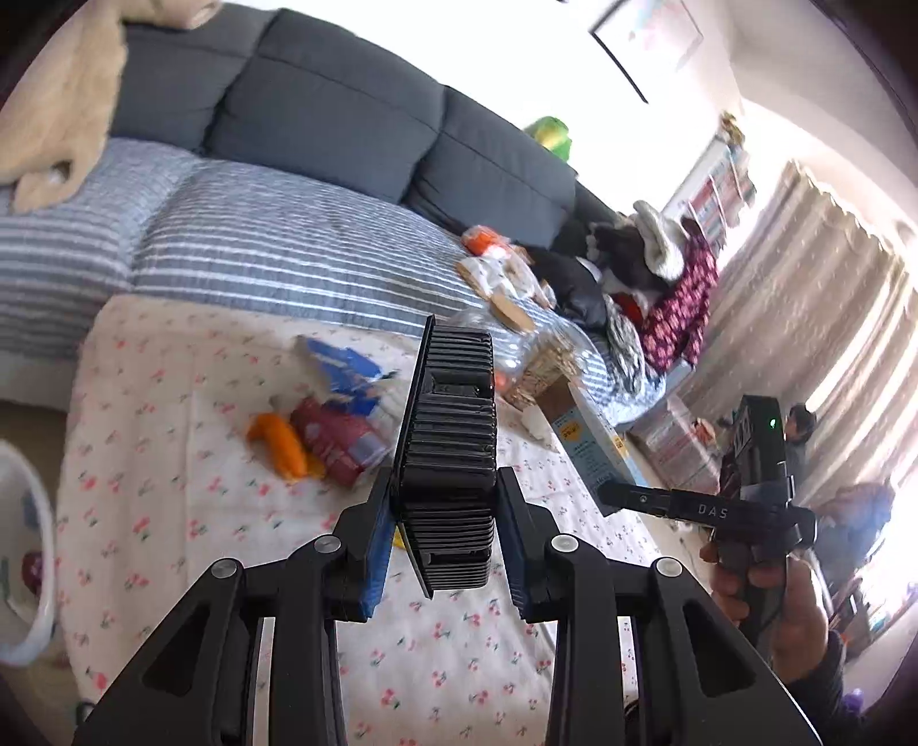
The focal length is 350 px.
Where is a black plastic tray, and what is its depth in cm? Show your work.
Position in the image: (453, 453)
Opposite edges: (394, 455), (495, 459)
Size in pixels = √((495 − 394)² + (459 − 455)²) = 101 px
Real size ≈ 3.2 cm
Distance = focal length × real size ÷ size in pixels = 350 × 3.2 ÷ 101 = 11.1 cm
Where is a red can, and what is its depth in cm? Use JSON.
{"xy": [338, 438], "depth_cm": 28.3}
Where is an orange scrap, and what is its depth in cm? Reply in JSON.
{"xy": [281, 442], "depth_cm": 26.9}
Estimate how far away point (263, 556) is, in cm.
21.4
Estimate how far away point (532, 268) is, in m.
1.003
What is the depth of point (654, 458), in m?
1.642
